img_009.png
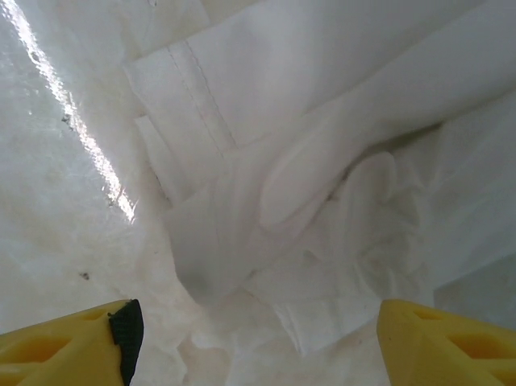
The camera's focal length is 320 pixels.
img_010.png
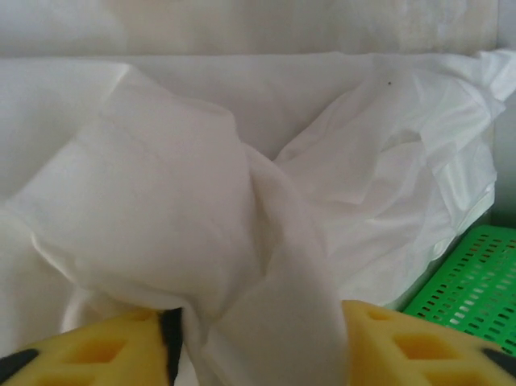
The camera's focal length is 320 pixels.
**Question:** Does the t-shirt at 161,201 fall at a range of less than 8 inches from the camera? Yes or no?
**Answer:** yes

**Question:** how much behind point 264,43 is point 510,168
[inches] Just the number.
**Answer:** 6.9

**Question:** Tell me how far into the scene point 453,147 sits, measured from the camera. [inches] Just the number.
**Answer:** 8.5

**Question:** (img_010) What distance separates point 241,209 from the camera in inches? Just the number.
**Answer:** 3.7

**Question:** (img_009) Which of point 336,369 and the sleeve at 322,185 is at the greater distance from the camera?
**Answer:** point 336,369

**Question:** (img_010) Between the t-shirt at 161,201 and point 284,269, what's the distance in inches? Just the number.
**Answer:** 1.5

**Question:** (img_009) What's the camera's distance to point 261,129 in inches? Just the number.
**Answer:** 4.9

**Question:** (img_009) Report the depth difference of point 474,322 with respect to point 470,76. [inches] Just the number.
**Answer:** -1.8

